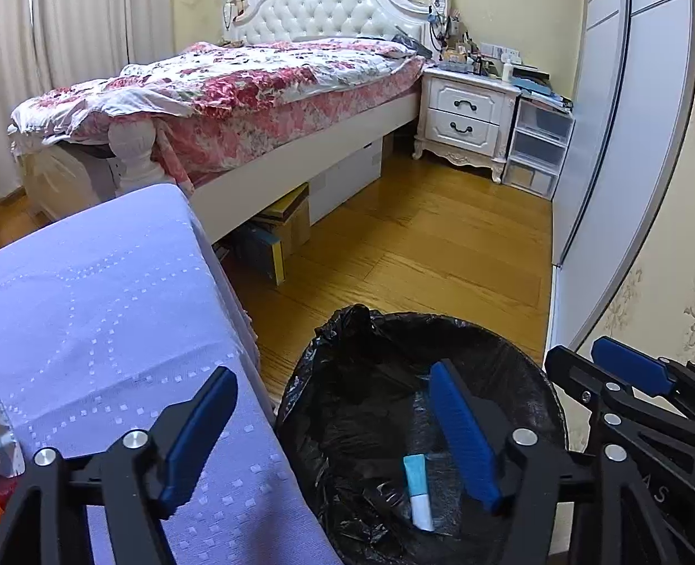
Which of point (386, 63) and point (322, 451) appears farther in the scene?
point (386, 63)

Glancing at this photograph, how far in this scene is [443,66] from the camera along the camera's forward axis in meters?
1.62

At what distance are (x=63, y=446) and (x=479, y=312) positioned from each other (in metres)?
1.06

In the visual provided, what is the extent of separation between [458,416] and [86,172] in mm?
930

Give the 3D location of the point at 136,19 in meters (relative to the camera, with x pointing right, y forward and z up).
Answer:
(-1.774, 1.854, 2.280)

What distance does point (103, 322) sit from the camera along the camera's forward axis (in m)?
0.18

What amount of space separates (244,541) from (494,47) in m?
2.34

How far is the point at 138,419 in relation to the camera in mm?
134

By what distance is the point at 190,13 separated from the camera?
2.29 meters

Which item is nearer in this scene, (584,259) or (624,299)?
(624,299)

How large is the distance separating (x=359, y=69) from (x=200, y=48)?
5.163ft

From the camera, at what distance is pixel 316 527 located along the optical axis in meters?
0.11

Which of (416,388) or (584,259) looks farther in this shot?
(584,259)

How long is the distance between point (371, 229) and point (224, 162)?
70.5cm

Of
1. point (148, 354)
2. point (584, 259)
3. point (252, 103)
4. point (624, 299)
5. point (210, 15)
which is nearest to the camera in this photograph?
point (148, 354)

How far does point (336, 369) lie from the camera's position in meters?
0.32

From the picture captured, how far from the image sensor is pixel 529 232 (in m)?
1.38

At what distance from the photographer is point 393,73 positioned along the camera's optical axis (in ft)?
4.26

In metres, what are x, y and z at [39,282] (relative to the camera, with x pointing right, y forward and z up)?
(-0.261, 0.203, 0.000)

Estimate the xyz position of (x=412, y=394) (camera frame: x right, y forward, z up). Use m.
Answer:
(0.075, 0.370, -0.127)

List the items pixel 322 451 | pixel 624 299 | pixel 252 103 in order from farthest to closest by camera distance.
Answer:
1. pixel 252 103
2. pixel 624 299
3. pixel 322 451

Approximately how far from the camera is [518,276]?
1156 mm

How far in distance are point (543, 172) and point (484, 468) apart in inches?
76.80
